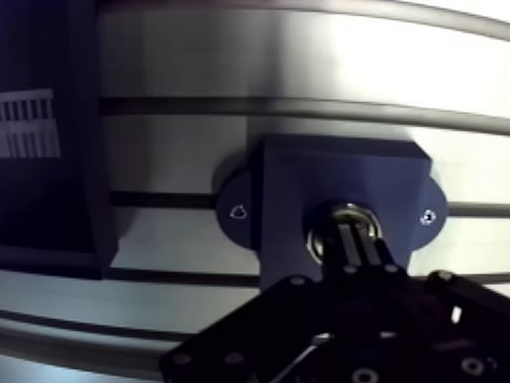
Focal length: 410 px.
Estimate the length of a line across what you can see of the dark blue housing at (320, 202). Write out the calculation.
Actual span ≈ 11.2 cm
Edge pixels: (217, 219), (436, 183)
Span in pixels = sqrt((436 - 217)^2 + (219 - 183)^2) = 222 px
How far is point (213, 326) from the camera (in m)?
0.11
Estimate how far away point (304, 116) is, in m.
0.19
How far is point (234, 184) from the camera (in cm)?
19.3
